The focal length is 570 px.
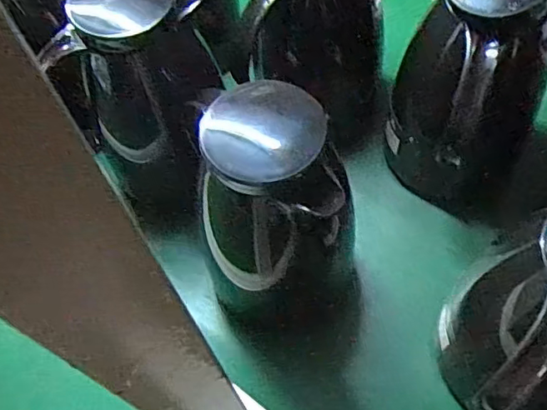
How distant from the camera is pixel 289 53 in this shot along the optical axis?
1.678 feet

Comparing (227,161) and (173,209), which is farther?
(173,209)

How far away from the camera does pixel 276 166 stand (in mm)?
342

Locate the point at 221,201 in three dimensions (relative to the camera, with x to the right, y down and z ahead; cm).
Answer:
(-3.6, -0.3, 39.9)

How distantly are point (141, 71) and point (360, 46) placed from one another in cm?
20.0

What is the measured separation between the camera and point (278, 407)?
1.533ft

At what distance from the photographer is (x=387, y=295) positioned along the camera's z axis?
51.2 centimetres

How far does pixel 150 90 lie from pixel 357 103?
197 mm

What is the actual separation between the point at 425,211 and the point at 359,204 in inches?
2.54

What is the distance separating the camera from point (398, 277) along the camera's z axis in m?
0.521

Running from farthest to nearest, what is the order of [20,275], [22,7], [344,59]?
[344,59] > [22,7] > [20,275]

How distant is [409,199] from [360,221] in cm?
5.5

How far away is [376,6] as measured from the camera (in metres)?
0.498

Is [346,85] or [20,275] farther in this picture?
[346,85]

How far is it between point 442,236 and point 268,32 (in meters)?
0.247

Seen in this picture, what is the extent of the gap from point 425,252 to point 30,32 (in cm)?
39.3

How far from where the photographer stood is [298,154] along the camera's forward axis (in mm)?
346

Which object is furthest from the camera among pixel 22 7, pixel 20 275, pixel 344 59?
pixel 344 59

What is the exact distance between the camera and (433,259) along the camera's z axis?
1.738 ft

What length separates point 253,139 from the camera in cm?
35.0

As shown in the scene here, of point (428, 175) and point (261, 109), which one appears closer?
point (261, 109)

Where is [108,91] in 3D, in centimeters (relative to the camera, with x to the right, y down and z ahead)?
(-13.3, -9.2, 45.9)

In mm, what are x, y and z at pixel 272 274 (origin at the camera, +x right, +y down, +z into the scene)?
(-1, 53, 435)
